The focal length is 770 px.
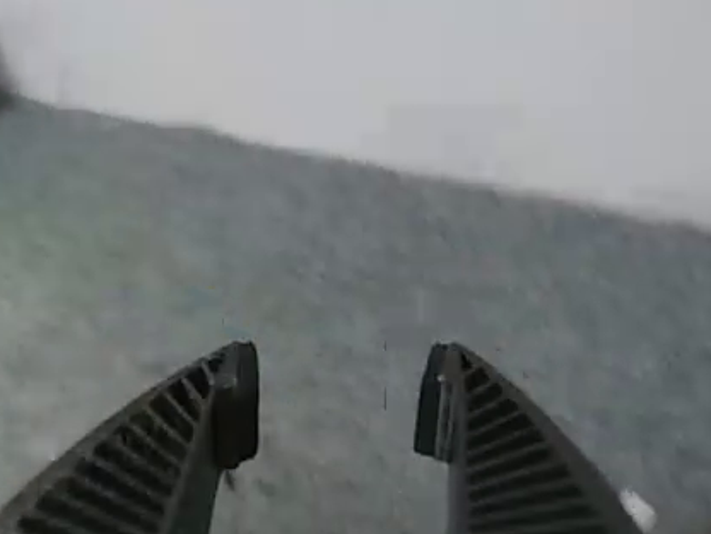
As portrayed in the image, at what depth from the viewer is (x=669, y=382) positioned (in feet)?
1.224

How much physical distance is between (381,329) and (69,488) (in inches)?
12.29

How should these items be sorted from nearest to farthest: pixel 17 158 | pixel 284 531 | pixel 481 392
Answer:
pixel 481 392, pixel 284 531, pixel 17 158

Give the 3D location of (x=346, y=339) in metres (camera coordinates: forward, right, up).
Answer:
(0.400, -0.005, -0.037)

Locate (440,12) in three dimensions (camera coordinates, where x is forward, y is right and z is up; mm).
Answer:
(431, 48, 142)

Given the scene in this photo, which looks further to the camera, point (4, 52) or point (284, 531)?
point (4, 52)

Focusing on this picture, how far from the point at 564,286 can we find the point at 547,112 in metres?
0.115

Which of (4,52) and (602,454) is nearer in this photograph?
(602,454)

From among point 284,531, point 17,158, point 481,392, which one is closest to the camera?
point 481,392

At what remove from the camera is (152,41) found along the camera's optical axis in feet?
1.666

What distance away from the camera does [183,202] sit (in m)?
0.468

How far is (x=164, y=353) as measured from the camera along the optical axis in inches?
15.90

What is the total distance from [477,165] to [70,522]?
0.427 m

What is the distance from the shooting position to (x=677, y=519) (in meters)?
0.336

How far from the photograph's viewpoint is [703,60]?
1.340 ft

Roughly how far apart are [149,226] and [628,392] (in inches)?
10.78

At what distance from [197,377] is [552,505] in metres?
0.057

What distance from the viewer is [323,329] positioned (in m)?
0.404

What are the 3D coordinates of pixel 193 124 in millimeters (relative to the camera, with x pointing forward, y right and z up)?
(551, -117, 103)

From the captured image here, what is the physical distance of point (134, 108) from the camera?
555 mm

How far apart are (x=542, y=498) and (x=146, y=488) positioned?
0.155ft

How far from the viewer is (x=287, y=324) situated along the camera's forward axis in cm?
40.8

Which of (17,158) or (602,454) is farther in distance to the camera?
(17,158)
